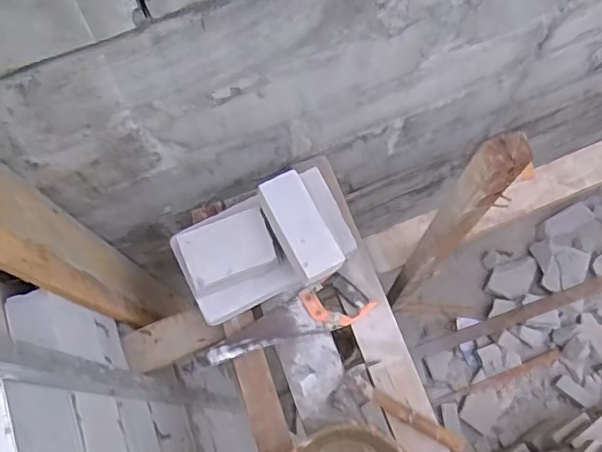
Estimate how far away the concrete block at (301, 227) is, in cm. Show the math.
Endpoints: (272, 178), (327, 276)
Real span ≈ 20.7 cm
Span in pixels = √((327 − 272)² + (276 − 178)²) = 112 px
Focal length ≈ 570 px
Depth = focal length × real span / span in pixels = 570 × 20.7 / 112 = 105.3 cm
